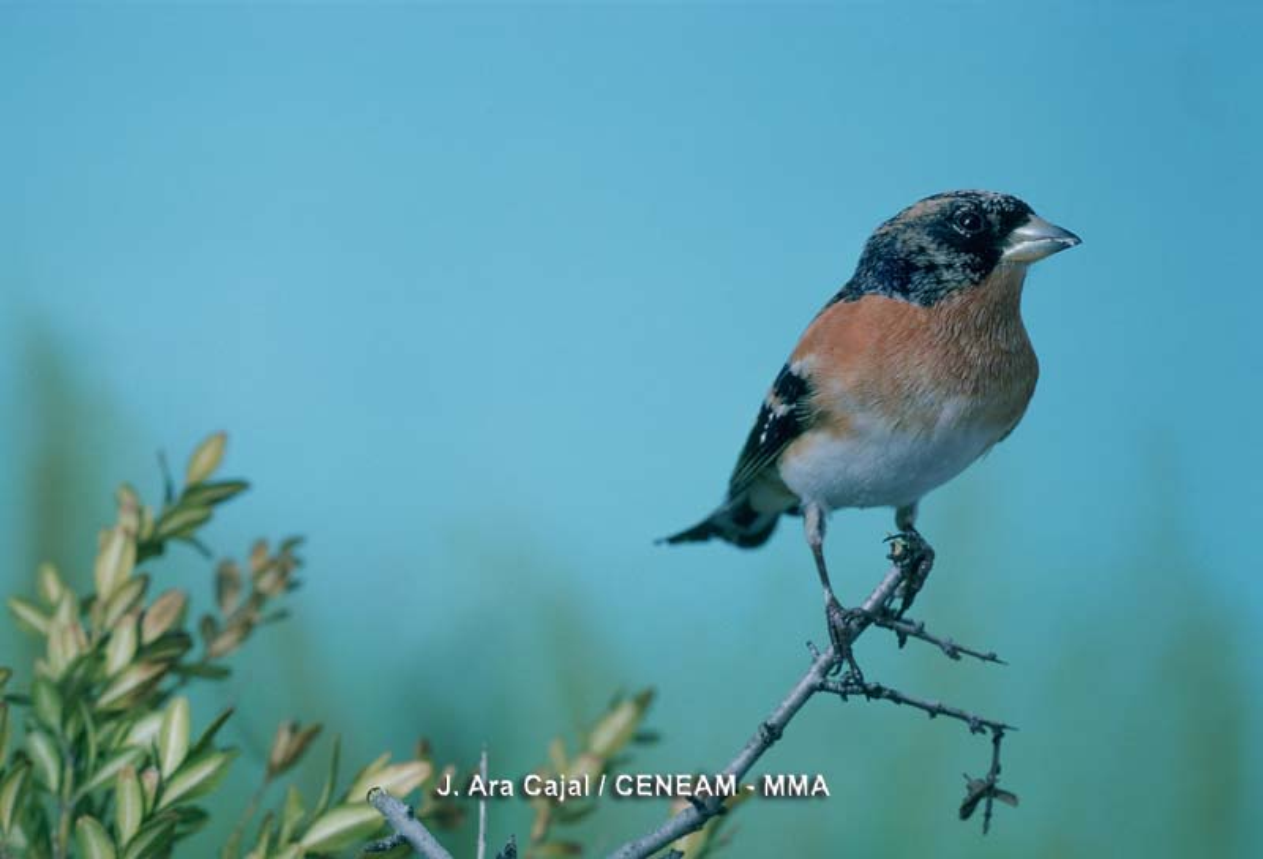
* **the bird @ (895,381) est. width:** 2 in
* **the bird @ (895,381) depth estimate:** 19 in
